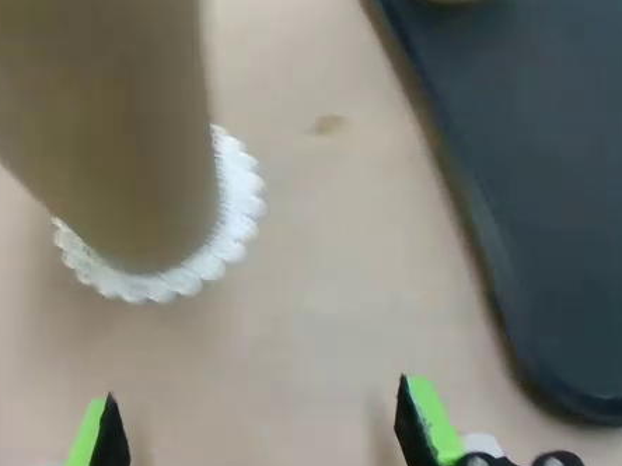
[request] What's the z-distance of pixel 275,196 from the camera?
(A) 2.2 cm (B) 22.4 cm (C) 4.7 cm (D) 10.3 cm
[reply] B
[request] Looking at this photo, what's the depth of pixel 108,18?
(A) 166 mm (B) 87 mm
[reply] B
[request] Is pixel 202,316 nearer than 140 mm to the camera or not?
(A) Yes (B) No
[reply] B
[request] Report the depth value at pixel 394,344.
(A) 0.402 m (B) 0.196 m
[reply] B
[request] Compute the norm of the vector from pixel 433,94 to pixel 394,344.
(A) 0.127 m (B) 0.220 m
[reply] A
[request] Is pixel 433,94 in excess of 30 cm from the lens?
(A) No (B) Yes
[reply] A
